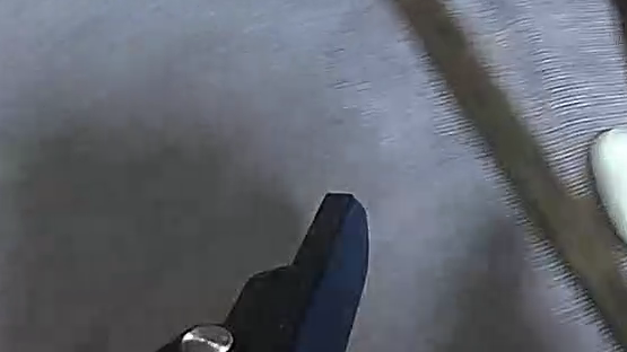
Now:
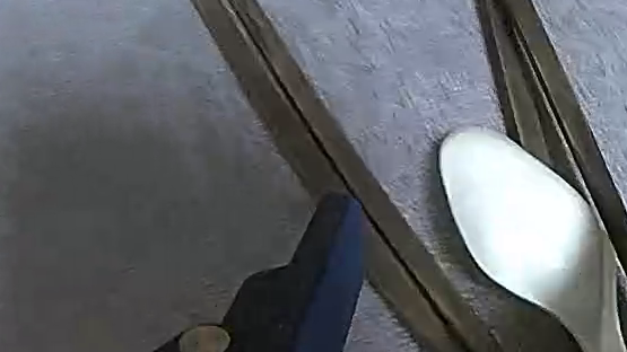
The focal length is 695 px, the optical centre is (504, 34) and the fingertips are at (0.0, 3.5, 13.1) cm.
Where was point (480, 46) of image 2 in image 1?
[622, 64]
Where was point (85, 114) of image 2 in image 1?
[266, 85]
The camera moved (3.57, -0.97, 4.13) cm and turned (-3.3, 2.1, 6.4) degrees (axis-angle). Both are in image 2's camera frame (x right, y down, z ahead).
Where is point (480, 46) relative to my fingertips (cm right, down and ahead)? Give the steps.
Same point in image 1: (622, 64)
Lens distortion: small
Without the rotation = (622, 64) rotated by (3.3, -2.1, -6.4) degrees = (596, 12)
Shift in x = 596 - 480 = 116 px
Pixels from centre = 596 - 504 = 92 px
Depth = (focal length * move right - pixels from centre * move ahead) / shift = (695 * 3.57 - 92 * 4.13) / 116 = (2481.15 - 379.96) / 116 = 2101.19 / 116 = 18.1 cm
Right of the camera = (x - centre x) * depth / focal length = (480 - 504) * 18.1 / 695 = -0.6 cm
Down from the camera = (y - centre y) * depth / focal length = (46 - 34) * 18.1 / 695 = 0.3 cm
Offset = (right, down, depth) - fingertips = (-0.6, 0.3, 18.1) - (0.0, 3.5, 13.1) = (-0.6, -3.2, 5.0) cm
Between the fingers? no
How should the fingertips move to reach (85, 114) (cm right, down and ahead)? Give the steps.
Same point in image 1: (266, 85)
Lens distortion: too large to triangulate
Depth by eye: about 14.2 cm
Right of the camera: about -9.9 cm
Down from the camera: about 1.9 cm
Offset = (right, down, depth) - fingertips = (-9.9, 1.9, 14.2) - (0.0, 3.5, 13.1) = (-9.9, -1.6, 1.1) cm
Between the fingers? no
